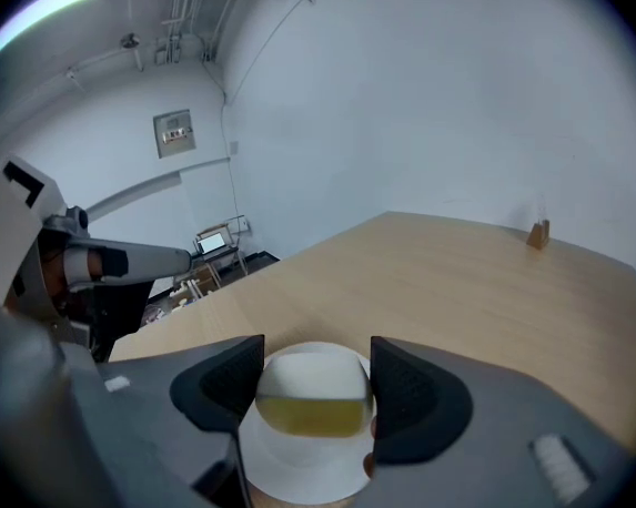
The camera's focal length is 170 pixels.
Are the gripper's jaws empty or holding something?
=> Holding something
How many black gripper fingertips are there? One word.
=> Two
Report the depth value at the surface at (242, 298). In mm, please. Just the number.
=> 291
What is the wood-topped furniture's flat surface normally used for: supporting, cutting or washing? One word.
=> Supporting
